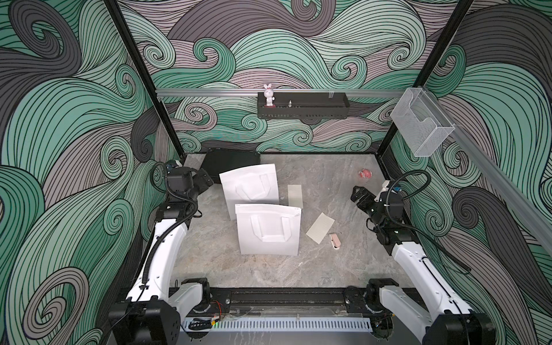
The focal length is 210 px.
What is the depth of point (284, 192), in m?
1.06
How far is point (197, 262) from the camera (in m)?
0.84
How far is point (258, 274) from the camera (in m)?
0.81
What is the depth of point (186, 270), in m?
0.82
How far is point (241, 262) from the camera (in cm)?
83.9
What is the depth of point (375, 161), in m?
1.19
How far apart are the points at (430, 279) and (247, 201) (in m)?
0.62
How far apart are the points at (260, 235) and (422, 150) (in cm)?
69.5
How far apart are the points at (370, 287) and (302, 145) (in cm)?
78.7
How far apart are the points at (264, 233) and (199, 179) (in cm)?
30.4
